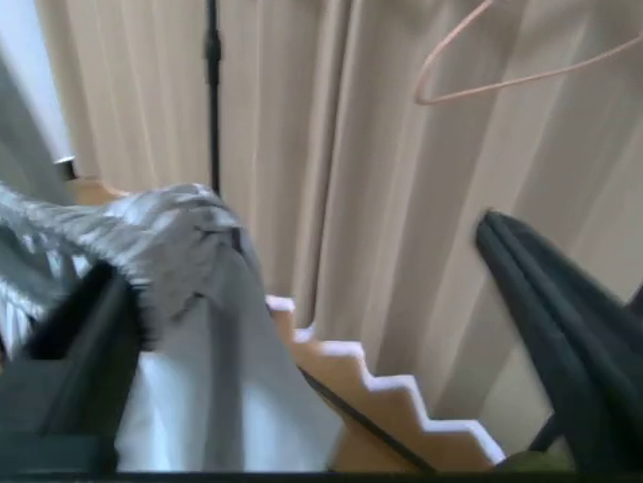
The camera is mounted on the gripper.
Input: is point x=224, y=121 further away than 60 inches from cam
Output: No.
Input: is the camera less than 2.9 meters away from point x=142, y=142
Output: Yes.
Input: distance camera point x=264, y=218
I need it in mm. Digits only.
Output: 1135
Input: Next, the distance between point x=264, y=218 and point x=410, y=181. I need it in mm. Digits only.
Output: 412
